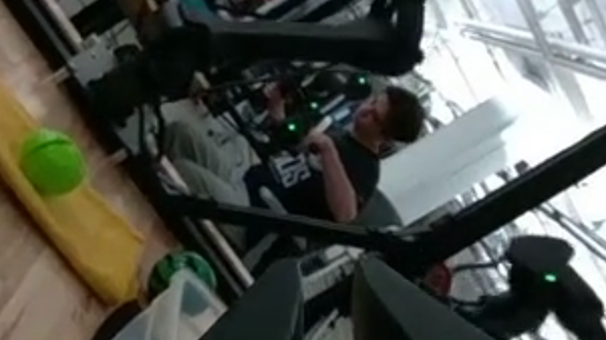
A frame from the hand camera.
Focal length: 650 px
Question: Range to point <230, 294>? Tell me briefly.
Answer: The camera is 818 millimetres from point <230, 294>.

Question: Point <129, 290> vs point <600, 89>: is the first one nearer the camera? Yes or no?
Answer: Yes

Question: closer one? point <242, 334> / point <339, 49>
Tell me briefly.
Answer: It looks like point <242, 334> is nearer.

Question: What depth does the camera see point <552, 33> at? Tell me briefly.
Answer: 4683 millimetres from the camera.

